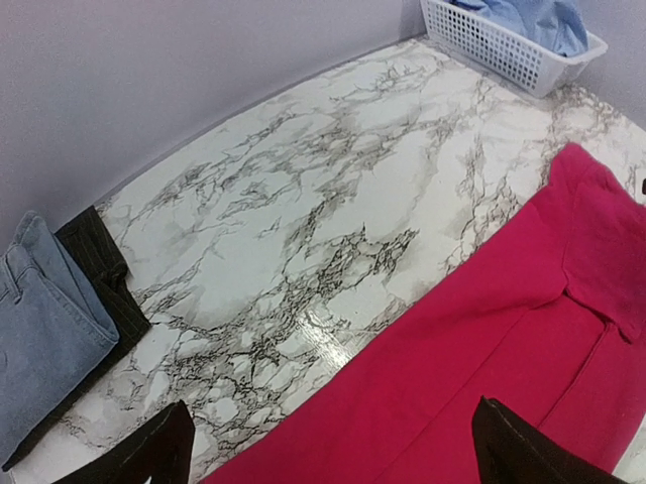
Work out how far the point at (545, 70) is from the camera's viewpoint. Answer in m.
0.410 meters.
The shirt located at (525, 344) from the point at (610, 210), distance, in m?
0.232 meters.
how far apart the dark garment located at (102, 273) and the point at (411, 69)
Answer in m.
0.559 meters.
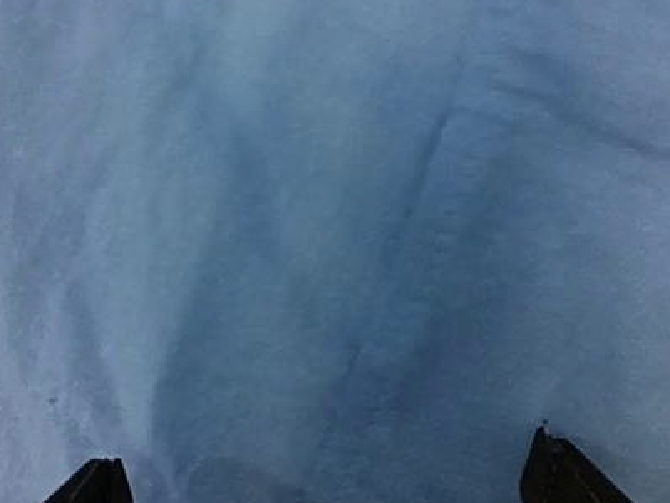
Work out how far the fabric located at (292, 138) is from the camera's viewpoint. Answer in m.
0.107 meters.
The fabric located at (292, 138) from the point at (51, 67), distance, in m?
0.059 meters.
how far apart the point at (20, 146) and the point at (411, 416)
Answer in m.
0.104 meters.
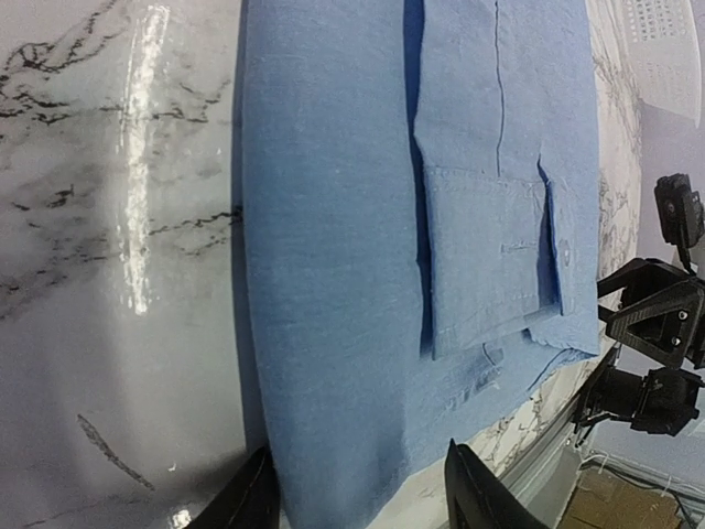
Work out how far the point at (220, 274) is from the camera's viewpoint. Answer in m.
0.079 meters.
The point at (329, 322) from the shirt located at (332, 276), distance, in m?
0.011 meters.
how far apart the point at (509, 35) and the point at (508, 195)
Answer in m.
0.072 meters.
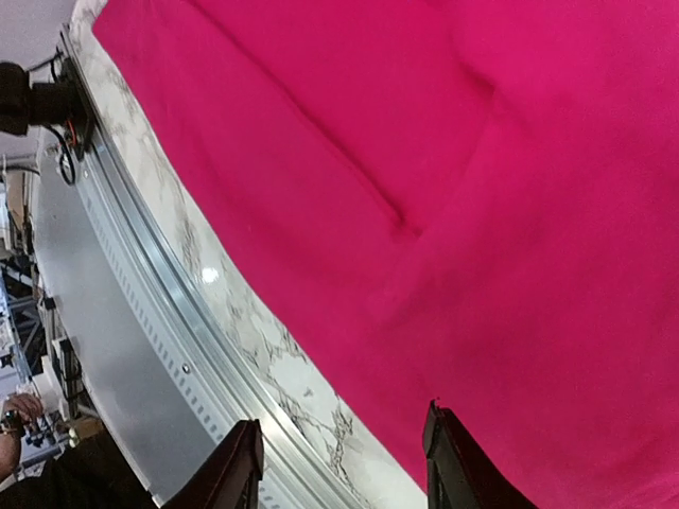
Work out how far the point at (219, 223) is from the camera's viewpoint. Answer in m.
0.222 meters.
The point at (567, 193) from the aluminium rail located at (139, 319), distance, in m?
0.383 meters.
how far apart the point at (52, 72) and the point at (378, 163)
Answer in m.
0.556 meters.
